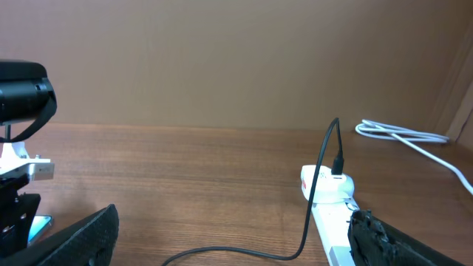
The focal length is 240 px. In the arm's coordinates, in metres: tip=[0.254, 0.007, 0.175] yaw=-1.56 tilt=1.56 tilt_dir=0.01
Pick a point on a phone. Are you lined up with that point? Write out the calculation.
Phone: pixel (41, 224)
Going straight down, the gripper lands: below the image
Offset right in the image ~ -0.253 m
Offset up in the image ~ 0.164 m
Image right, in the arm's axes = (cos(yaw), sin(yaw)) = (cos(-1.56), sin(-1.56)) = (0.011, -1.000)
Image up, in the arm's axes = (-sin(yaw), cos(yaw)) = (1.000, 0.011)
Move = offset right * image right + offset up * image up = -0.253 * (0.011, -1.000) + 0.164 * (1.000, 0.011) = (0.161, 0.255) m
Goal = tip + move = (0.254, 0.007) + (0.161, 0.255) = (0.415, 0.262) m
Length of the move = sqrt(0.161**2 + 0.255**2) = 0.302 m
Lined up (within 0.02 m)? 0.302 >= 0.02, so no
